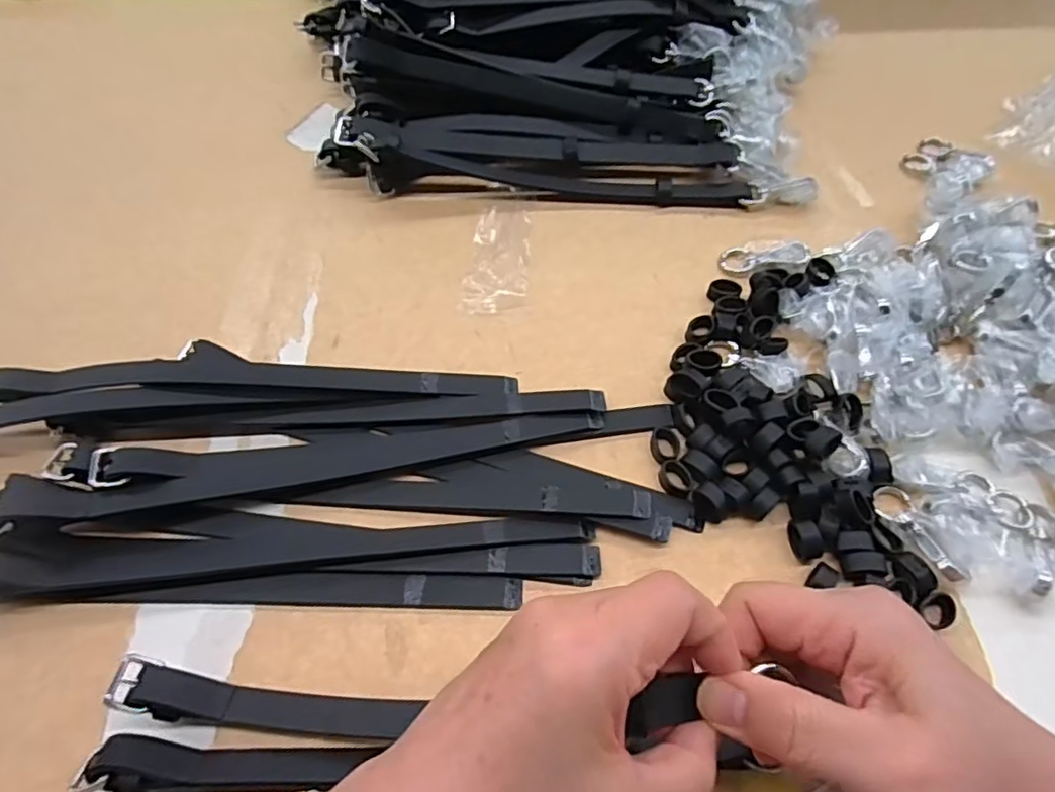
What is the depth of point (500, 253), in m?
0.413
